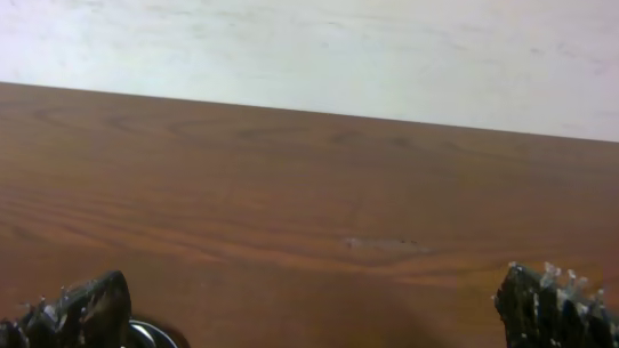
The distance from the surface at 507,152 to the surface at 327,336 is 41.4 cm.
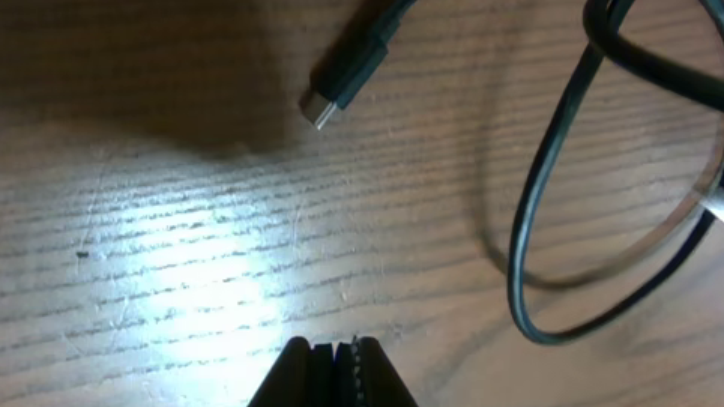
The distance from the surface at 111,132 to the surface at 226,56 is 3.1 cm.
